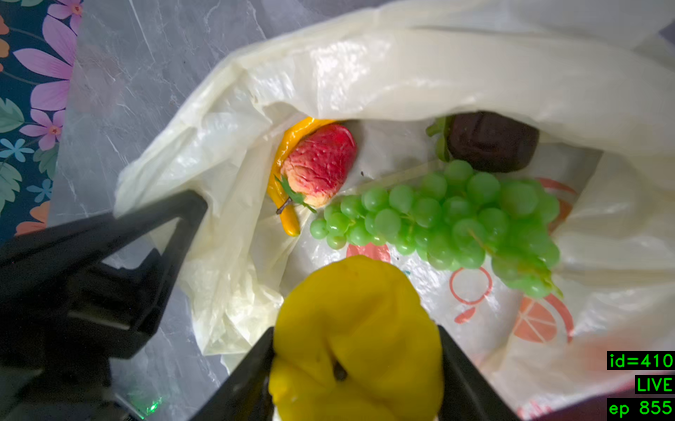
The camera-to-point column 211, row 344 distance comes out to 17 cm.
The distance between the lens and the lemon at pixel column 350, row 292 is 8 cm.
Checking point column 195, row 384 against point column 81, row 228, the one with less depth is point column 81, row 228.
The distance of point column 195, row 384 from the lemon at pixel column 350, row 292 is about 32 cm.
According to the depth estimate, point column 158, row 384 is 29 cm from the camera.
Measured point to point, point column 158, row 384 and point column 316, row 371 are 35 cm apart.
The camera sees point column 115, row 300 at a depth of 12 cm.
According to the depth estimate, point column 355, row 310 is 7 cm from the camera.
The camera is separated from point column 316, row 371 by 7 cm.
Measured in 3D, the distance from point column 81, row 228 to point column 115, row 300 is 4 cm.
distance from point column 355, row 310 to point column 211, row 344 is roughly 16 cm
